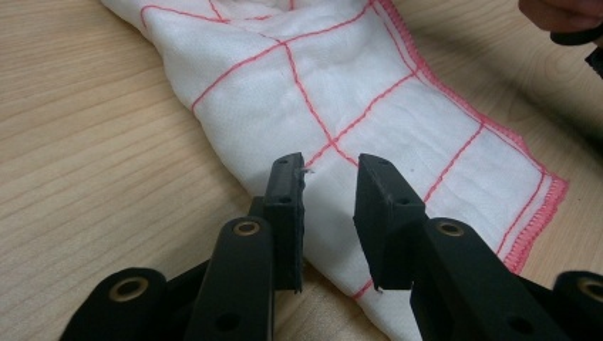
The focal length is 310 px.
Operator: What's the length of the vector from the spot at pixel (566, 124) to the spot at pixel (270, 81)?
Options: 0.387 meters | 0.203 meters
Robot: 0.203 meters
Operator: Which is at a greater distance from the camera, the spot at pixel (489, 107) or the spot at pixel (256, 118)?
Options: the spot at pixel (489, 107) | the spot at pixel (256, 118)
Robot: the spot at pixel (489, 107)
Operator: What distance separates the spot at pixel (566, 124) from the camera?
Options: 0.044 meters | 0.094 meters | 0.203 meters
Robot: 0.203 meters
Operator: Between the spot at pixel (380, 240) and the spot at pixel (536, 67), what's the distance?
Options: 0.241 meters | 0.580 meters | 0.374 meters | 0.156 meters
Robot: 0.241 meters
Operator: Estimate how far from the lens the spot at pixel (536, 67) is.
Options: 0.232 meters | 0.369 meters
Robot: 0.232 meters
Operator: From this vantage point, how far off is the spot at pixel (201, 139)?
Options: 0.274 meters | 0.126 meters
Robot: 0.126 meters
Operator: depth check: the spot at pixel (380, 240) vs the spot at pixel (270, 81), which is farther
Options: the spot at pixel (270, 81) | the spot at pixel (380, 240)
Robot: the spot at pixel (270, 81)
